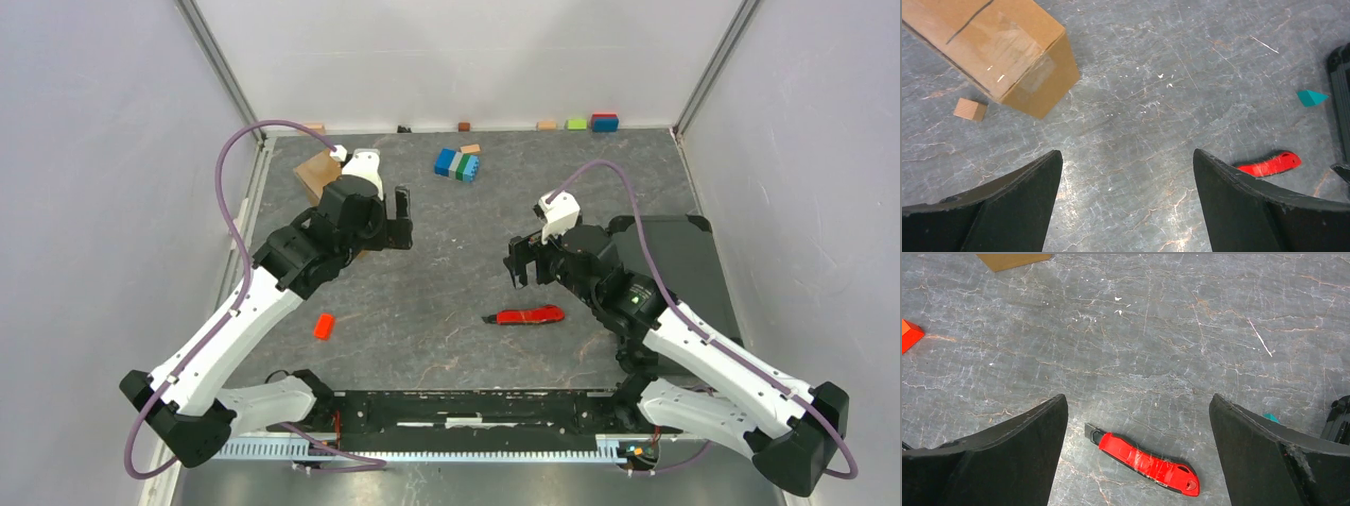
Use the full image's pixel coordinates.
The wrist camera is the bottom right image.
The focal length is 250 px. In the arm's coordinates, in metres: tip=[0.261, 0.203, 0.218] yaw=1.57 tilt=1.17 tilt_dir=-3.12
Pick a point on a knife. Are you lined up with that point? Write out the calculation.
Knife: pixel (1142, 461)
Spot straight below the gripper: (1149, 424)
Offset right in the image ≈ -0.008 m
Offset up in the image ≈ -0.050 m
Image right, in the arm's axes = (cos(yaw), sin(yaw)) = (cos(1.57), sin(1.57)) = (0.001, 1.000)
Image up, in the arm's axes = (-sin(yaw), cos(yaw)) = (-1.000, 0.001)
Move = offset right × image right + offset up × image up = -0.008 × (0.001, 1.000) + (-0.050) × (-1.000, 0.001) = (0.050, -0.008) m
Target = tip + move = (0.261, 0.203) + (0.050, -0.008) = (0.311, 0.195) m
Distance to move = √(0.050² + (-0.008)²) = 0.051 m
Lined up (within 0.02 m)? 0.051 ≥ 0.02, so no
